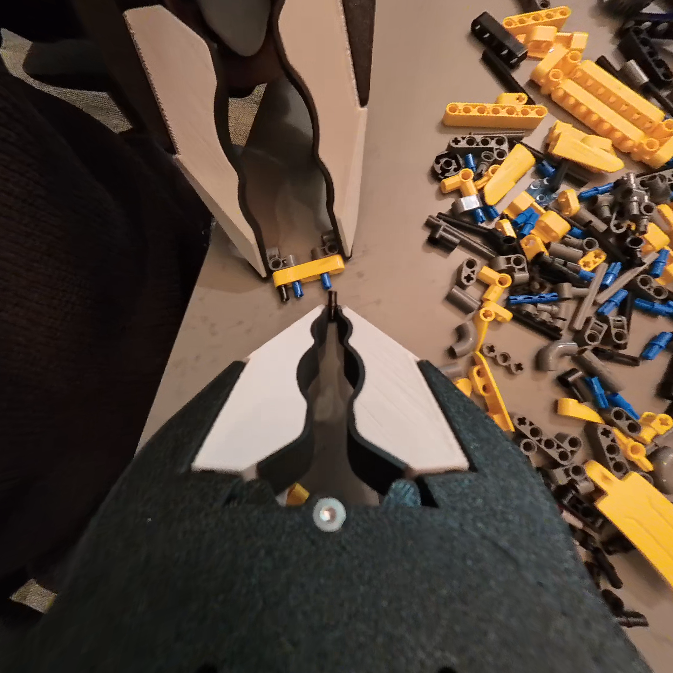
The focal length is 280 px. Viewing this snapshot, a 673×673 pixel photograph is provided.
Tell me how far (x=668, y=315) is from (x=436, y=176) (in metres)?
0.143

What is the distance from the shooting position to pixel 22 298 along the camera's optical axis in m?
0.157

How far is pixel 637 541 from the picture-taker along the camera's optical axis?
0.121 meters

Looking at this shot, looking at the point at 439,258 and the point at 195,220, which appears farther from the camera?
the point at 195,220

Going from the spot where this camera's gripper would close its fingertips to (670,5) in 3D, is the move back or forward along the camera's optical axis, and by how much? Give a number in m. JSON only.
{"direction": "forward", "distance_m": 0.019}

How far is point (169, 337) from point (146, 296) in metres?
0.035

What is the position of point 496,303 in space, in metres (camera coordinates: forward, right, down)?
(0.152, 0.087, -0.018)

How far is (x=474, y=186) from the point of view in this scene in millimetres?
156

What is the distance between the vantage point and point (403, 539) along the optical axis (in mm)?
49

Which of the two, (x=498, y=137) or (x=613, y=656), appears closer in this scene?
(x=613, y=656)

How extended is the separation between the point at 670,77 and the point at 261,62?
0.227m

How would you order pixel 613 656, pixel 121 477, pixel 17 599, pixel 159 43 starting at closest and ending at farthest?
1. pixel 613 656
2. pixel 121 477
3. pixel 159 43
4. pixel 17 599

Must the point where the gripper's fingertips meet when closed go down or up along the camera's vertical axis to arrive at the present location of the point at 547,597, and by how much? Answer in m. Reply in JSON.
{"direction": "down", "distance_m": 0.054}

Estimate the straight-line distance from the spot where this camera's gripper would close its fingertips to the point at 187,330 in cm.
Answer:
8.5

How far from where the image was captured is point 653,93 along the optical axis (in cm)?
16.0

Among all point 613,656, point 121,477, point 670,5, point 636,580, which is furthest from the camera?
point 670,5

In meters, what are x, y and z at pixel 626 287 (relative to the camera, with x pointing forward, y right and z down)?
(0.149, 0.153, -0.026)

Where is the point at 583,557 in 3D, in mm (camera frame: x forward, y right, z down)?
(133, 116, 104)

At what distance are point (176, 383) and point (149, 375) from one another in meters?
0.089

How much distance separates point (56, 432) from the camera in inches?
7.16

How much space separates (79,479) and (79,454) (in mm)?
24

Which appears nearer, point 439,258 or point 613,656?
point 613,656

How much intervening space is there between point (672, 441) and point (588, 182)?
0.142 metres

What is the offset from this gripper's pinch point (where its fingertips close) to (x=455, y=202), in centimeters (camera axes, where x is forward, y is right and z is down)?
(0.3, 6.5, -5.9)

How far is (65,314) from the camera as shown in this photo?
0.174m

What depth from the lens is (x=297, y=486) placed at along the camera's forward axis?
0.140 metres

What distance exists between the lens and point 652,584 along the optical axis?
0.131 metres
